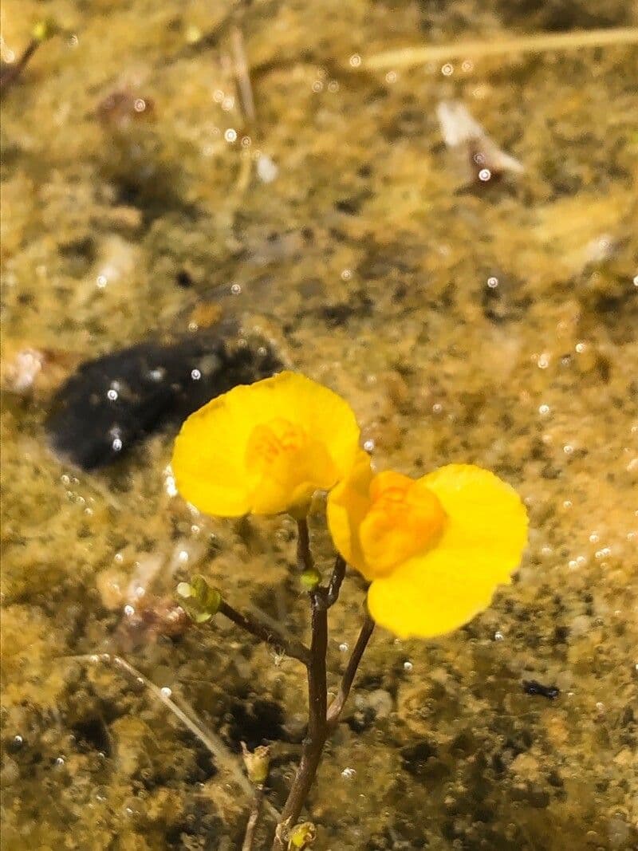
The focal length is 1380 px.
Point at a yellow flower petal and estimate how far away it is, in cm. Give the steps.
Pixel: (265, 447)
Opposite edges: (175, 475), (354, 418)
Size in pixels = √((354 - 175)² + (475 - 418)²) = 188 px
Actual size ≈ 1.4 cm
Distance = focal length × actual size / size in pixels = 1380 × 1.4 / 188 = 10.3 cm
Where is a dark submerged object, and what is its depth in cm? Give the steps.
Pixel: (147, 393)
Opposite edges: (49, 432), (265, 344)
Size in pixels = √((265 - 49)² + (432 - 344)²) = 233 px
Actual size ≈ 2.5 cm
Distance = focal length × actual size / size in pixels = 1380 × 2.5 / 233 = 14.8 cm
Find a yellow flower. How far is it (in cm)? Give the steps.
Pixel: (428, 543)
Opposite edges: (329, 525), (520, 557)
Size in pixels = √((520 - 329)² + (557 - 525)²) = 194 px
Actual size ≈ 1.4 cm
Distance = focal length × actual size / size in pixels = 1380 × 1.4 / 194 = 10.0 cm
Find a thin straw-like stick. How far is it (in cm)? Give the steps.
Pixel: (186, 720)
Opposite edges: (102, 653), (277, 812)
Size in pixels = √((277 - 102)² + (812 - 653)²) = 236 px
Actual size ≈ 2.1 cm
Distance = focal length × actual size / size in pixels = 1380 × 2.1 / 236 = 12.3 cm
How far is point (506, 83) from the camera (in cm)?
17.8
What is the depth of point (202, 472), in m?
0.103
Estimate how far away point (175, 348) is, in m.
0.151
